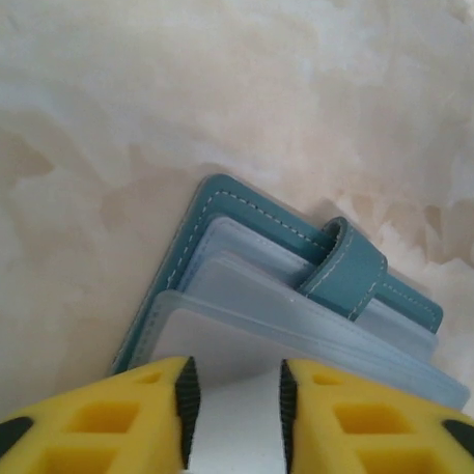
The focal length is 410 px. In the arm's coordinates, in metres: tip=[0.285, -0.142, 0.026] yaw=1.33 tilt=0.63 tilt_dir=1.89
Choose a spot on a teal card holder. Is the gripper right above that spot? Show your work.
Teal card holder: at (219, 206)
Going straight down, the gripper lands at: (207, 354)
Offset right in the image ≈ 0.004 m
Offset up in the image ≈ 0.039 m
Image right, in the arm's axes = (cos(yaw), sin(yaw)) = (cos(1.33), sin(1.33)) = (0.238, 0.971)
Image up, in the arm's axes = (-sin(yaw), cos(yaw)) = (-0.971, 0.238)
Move = offset right * image right + offset up * image up = 0.004 * (0.238, 0.971) + 0.039 * (-0.971, 0.238) = (-0.037, 0.013) m
Goal = tip + move = (0.285, -0.142) + (-0.037, 0.013) = (0.248, -0.129) m
Length of the move = sqrt((-0.037)^2 + 0.013^2) = 0.039 m
Lined up (within 0.02 m)? 0.039 >= 0.02, so no
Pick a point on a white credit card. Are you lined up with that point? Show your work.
White credit card: at (231, 433)
Going straight down, the gripper lands at: (207, 354)
Offset right in the image ≈ 0.008 m
Offset up in the image ≈ -0.025 m
Image right, in the arm's axes = (cos(yaw), sin(yaw)) = (cos(1.33), sin(1.33)) = (0.238, 0.971)
Image up, in the arm's axes = (-sin(yaw), cos(yaw)) = (-0.971, 0.238)
Move = offset right * image right + offset up * image up = 0.008 * (0.238, 0.971) + (-0.025) * (-0.971, 0.238) = (0.026, 0.002) m
Goal = tip + move = (0.285, -0.142) + (0.026, 0.002) = (0.311, -0.140) m
Length of the move = sqrt(0.026^2 + 0.002^2) = 0.026 m
Lined up (within 0.02 m)? 0.026 >= 0.02, so no
